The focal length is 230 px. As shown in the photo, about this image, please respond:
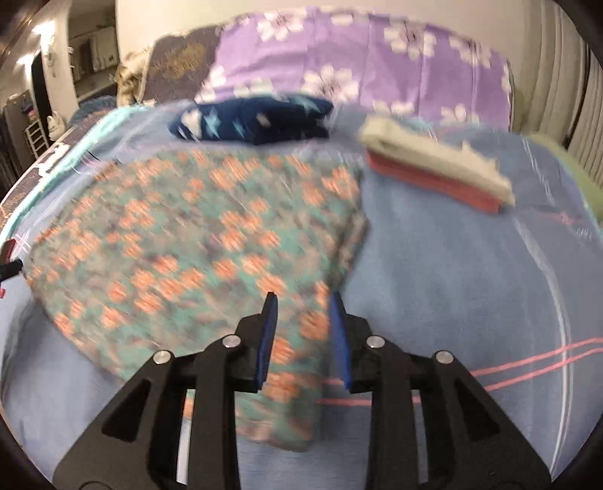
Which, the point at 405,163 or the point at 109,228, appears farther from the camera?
the point at 405,163

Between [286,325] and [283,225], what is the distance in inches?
3.53

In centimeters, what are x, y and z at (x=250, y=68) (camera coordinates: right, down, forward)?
(-23.2, -76.4, 81.5)

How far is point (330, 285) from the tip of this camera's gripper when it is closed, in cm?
3.6

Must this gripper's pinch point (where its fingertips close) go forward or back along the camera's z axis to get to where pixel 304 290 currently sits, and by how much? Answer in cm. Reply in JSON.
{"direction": "forward", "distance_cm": 3.1}

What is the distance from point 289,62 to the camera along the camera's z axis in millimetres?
780

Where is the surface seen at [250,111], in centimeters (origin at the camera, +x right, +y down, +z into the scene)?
(-8.2, -20.2, 31.9)

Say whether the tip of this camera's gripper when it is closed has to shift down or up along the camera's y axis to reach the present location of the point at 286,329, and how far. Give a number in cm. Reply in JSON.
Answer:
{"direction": "down", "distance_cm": 2.2}

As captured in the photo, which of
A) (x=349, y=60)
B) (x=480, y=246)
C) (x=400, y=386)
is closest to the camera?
(x=400, y=386)

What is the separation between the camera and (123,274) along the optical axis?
0.158 meters

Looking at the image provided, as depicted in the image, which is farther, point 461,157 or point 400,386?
point 461,157

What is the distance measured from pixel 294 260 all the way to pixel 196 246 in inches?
3.45

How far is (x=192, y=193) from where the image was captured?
0.800 feet

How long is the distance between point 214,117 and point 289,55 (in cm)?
69.3

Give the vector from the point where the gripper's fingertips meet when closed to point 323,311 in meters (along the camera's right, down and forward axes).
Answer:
(0.013, 0.011, 0.016)

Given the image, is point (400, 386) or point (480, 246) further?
point (480, 246)

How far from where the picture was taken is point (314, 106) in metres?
0.379

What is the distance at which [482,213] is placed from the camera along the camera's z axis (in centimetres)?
21.8

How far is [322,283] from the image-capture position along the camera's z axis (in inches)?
6.29

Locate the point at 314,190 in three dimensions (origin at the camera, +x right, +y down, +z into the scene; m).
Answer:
(0.013, -0.049, 0.231)

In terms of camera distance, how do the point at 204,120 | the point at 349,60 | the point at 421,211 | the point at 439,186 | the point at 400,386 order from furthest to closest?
the point at 349,60
the point at 204,120
the point at 439,186
the point at 421,211
the point at 400,386

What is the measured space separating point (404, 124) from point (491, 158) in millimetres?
280

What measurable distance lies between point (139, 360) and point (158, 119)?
772 millimetres

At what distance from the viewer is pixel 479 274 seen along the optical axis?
0.160 m

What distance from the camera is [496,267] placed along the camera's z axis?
0.160 meters

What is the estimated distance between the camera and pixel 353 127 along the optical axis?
51.5 centimetres
